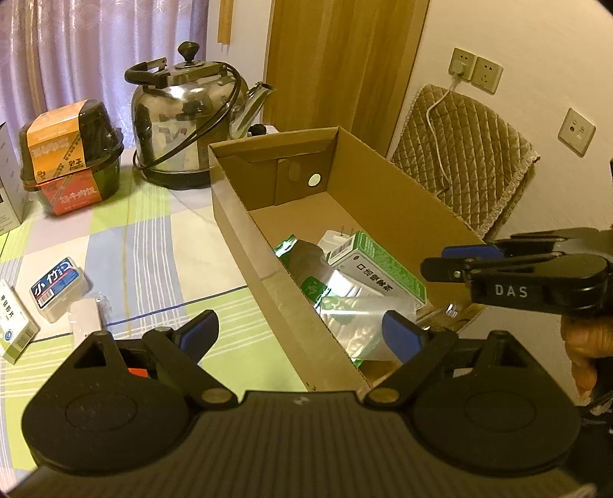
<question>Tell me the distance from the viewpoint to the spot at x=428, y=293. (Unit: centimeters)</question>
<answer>36.4 centimeters</answer>
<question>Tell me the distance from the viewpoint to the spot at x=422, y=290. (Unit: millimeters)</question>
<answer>307 millimeters</answer>
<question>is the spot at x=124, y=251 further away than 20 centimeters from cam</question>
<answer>yep</answer>
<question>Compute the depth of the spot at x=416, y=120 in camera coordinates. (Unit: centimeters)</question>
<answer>75.4 centimeters</answer>
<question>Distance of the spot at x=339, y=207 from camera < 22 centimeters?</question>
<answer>nope</answer>
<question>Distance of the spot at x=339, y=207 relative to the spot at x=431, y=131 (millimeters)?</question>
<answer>433 millimeters</answer>
